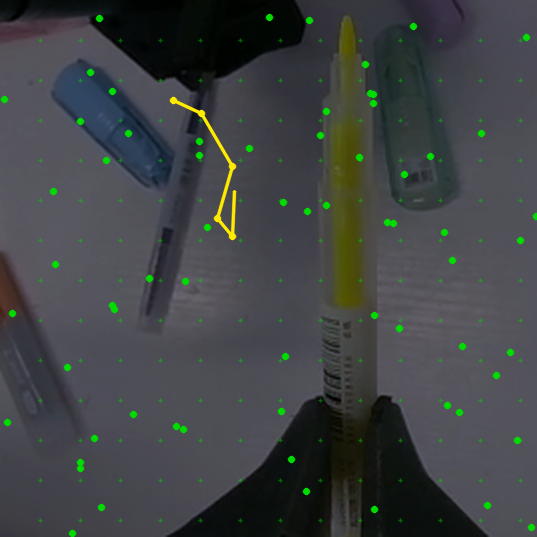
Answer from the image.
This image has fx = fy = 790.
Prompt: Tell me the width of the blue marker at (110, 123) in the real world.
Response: 27 millimetres.

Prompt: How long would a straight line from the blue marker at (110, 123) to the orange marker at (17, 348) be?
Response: 127 millimetres.

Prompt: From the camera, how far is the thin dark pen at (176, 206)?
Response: 390 millimetres.

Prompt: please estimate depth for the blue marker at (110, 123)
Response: 395 millimetres.

